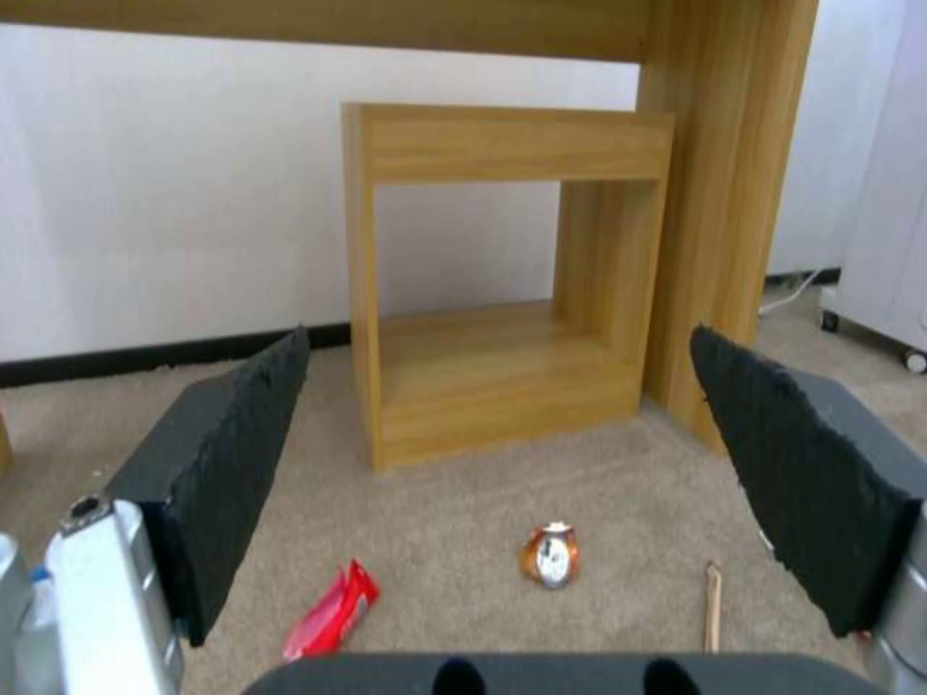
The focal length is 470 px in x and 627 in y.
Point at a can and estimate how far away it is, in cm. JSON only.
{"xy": [551, 554], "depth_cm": 68.3}
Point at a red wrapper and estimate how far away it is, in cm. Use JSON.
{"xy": [333, 607], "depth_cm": 59.3}
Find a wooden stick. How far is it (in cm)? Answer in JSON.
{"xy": [714, 603], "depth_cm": 65.3}
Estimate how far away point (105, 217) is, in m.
1.038
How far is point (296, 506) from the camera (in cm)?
79.6
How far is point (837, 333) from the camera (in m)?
1.469
